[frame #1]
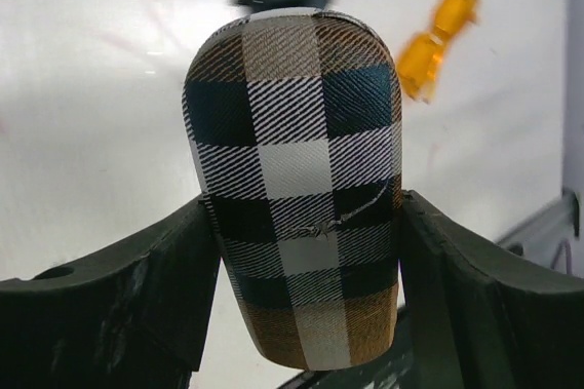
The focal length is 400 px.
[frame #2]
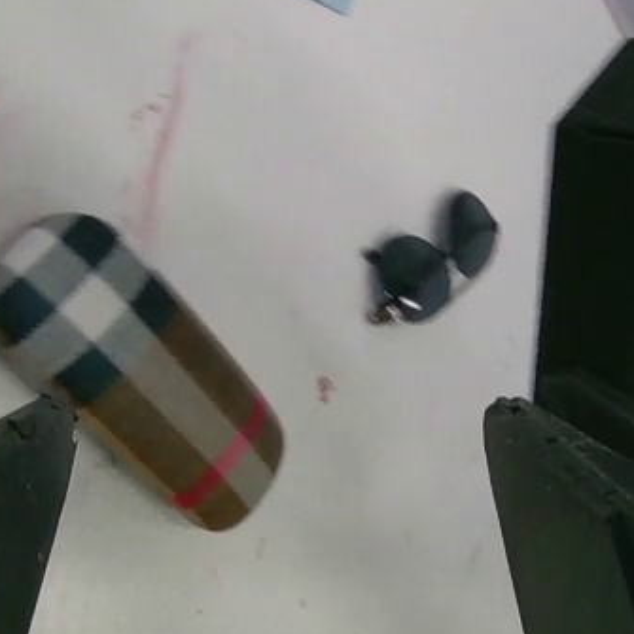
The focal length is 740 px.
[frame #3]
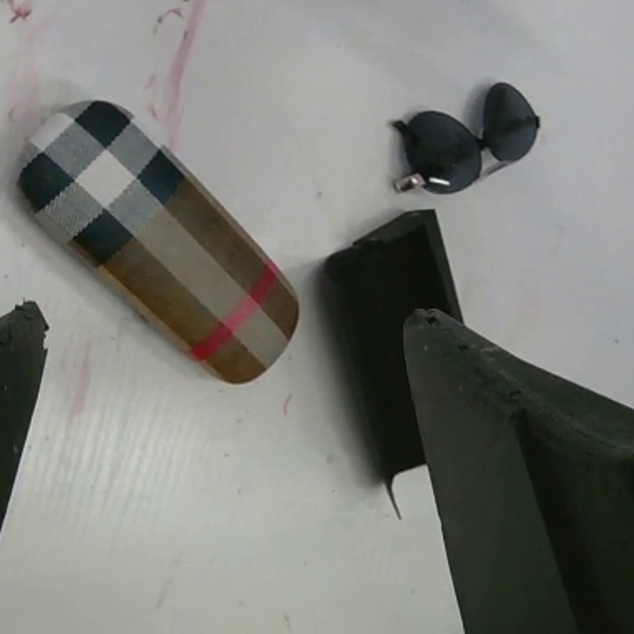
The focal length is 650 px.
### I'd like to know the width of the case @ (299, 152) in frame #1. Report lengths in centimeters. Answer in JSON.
{"result_cm": 5.9}

